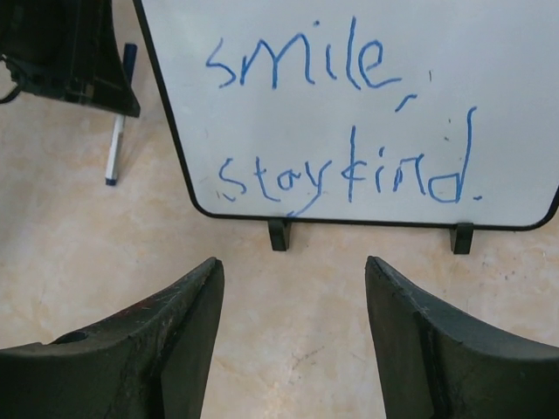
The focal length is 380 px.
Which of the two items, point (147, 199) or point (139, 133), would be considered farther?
point (139, 133)

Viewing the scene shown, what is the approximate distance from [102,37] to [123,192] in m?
0.146

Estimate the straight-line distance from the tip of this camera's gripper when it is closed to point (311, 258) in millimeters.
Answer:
197

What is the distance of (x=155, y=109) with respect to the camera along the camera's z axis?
0.424 metres

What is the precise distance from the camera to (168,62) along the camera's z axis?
0.268 meters

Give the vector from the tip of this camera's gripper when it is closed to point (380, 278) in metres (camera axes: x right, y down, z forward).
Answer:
(0.026, 0.001, -0.030)

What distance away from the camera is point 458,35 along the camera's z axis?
219 mm

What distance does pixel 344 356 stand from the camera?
0.313m

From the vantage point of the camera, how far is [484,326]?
0.081 metres

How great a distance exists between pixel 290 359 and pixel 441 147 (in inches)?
8.24

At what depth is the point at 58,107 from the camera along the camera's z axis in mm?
446

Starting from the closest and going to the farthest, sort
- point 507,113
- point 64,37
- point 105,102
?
point 507,113
point 64,37
point 105,102

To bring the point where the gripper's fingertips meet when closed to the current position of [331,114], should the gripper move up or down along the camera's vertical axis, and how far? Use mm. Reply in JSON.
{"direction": "up", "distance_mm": 88}

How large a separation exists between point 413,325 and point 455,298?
262 mm

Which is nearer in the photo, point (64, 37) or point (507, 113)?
point (507, 113)

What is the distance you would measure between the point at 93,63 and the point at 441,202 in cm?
30.2

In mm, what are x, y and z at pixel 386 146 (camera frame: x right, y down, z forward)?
(78, -46, 271)

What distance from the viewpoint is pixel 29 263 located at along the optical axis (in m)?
0.388

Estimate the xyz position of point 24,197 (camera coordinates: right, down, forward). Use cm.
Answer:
(-26.8, -1.2, 41.4)

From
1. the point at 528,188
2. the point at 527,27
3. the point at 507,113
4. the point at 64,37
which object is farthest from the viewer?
the point at 64,37

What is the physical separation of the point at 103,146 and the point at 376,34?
316mm

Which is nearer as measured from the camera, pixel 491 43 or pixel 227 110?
pixel 491 43

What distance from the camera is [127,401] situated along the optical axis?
6.9 cm

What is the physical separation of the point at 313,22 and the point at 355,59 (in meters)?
0.035

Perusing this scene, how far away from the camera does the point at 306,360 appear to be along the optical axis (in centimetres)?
31.7

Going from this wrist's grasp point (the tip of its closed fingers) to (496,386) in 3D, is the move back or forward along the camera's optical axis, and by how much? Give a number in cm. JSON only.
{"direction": "back", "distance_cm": 10.0}

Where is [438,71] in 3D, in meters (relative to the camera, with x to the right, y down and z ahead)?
(0.102, -0.088, 0.233)
